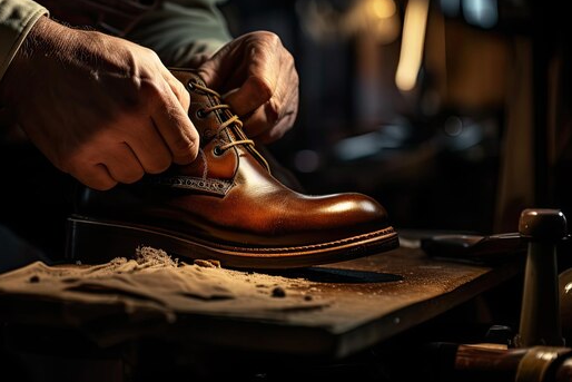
(1) Camera-to-shoe sole range in cm?
Solution: approximately 118.1 cm
(2) From the camera, how far is the brown leather shoe in cm?
Solution: approximately 119.6 cm
(3) Camera distance of the point at (509,302) in cm?
Solution: approximately 139.1 cm
